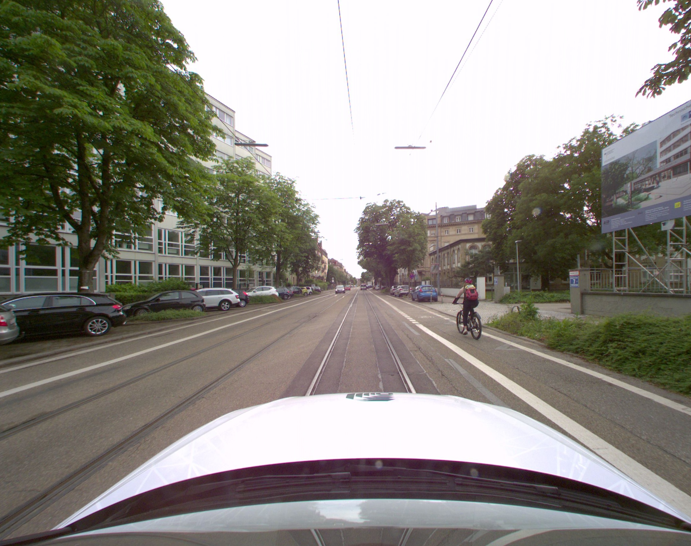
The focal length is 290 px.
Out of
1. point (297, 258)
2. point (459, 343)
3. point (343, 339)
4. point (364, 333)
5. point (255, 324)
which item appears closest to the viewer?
point (459, 343)

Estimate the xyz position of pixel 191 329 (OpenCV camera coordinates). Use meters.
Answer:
(-5.68, 2.10, 11.12)

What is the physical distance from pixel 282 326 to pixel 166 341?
3481 millimetres

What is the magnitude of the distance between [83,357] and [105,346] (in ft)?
4.53

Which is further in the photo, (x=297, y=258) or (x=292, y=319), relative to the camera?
(x=297, y=258)

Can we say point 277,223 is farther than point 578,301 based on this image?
Yes

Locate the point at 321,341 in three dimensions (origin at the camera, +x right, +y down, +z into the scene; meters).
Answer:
(-0.63, 1.84, 7.86)

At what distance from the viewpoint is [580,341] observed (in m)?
6.05

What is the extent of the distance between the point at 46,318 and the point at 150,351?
4537 mm

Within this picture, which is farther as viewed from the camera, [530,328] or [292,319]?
[292,319]

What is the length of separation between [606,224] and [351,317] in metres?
11.4

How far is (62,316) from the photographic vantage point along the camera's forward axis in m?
9.38

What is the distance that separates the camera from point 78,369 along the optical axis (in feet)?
19.1

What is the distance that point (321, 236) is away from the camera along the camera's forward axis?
40882 mm

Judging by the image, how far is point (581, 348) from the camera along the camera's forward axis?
590 centimetres

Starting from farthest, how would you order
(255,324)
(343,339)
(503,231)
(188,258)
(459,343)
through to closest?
(188,258) > (503,231) > (255,324) > (343,339) > (459,343)

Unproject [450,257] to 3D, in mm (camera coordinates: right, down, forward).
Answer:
(18405, -2599, 48979)

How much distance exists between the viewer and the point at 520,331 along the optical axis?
8.41m

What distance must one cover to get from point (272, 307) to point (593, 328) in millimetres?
19382

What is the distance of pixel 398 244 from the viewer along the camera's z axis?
1309 inches

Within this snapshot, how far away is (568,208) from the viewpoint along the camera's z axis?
19946 millimetres

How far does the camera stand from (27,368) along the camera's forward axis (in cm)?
632

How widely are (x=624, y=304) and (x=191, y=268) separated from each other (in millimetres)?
39094
